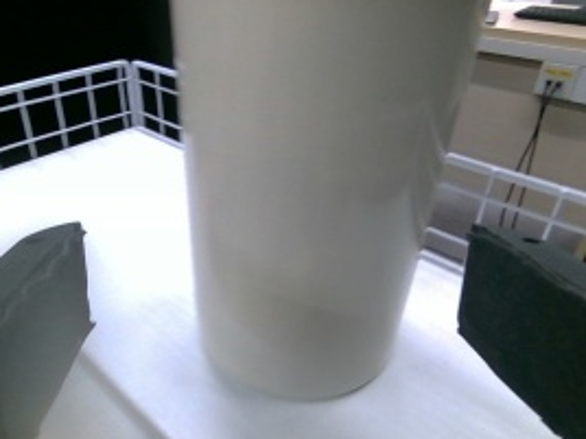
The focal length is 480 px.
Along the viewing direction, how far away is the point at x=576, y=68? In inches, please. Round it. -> It's 55 inches away.
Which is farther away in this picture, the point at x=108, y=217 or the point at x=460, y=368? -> The point at x=108, y=217 is further.
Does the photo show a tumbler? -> Yes
